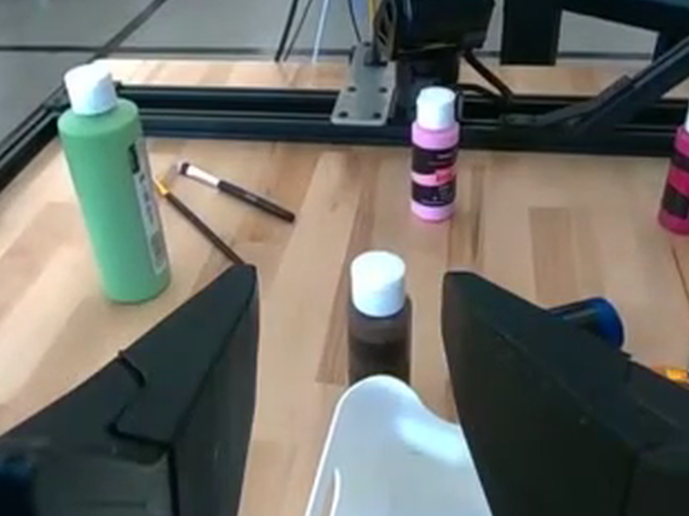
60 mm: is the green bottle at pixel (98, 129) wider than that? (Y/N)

N.

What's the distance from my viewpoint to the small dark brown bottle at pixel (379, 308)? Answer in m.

0.354 m.

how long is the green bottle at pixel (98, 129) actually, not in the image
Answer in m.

0.163 m.

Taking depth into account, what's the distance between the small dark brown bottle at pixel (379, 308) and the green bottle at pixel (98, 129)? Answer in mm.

196 mm.

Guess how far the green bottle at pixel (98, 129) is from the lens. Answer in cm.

42.6 cm.

